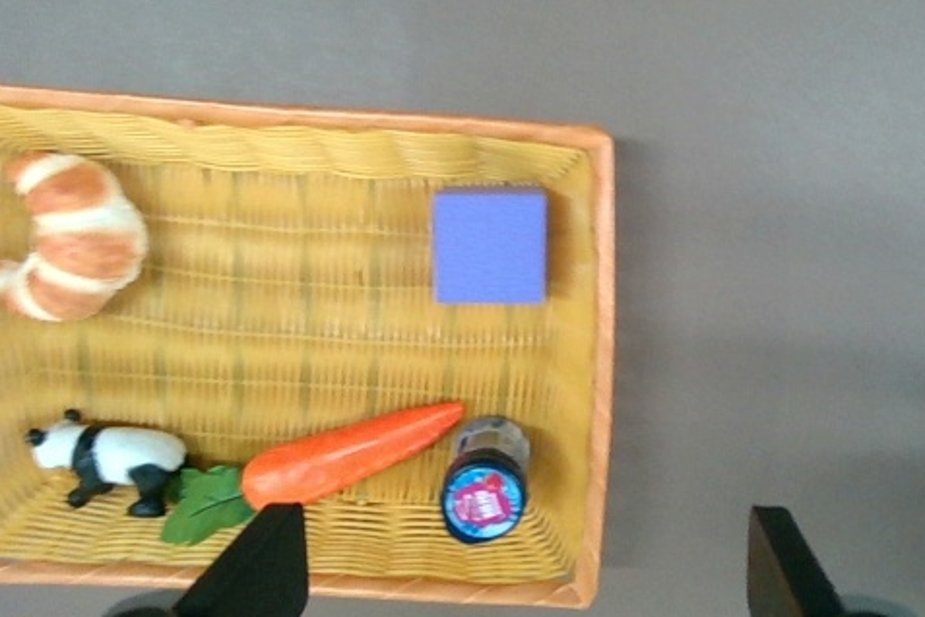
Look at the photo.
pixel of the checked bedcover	not in this picture
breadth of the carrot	0.04 meters
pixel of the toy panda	(105, 458)
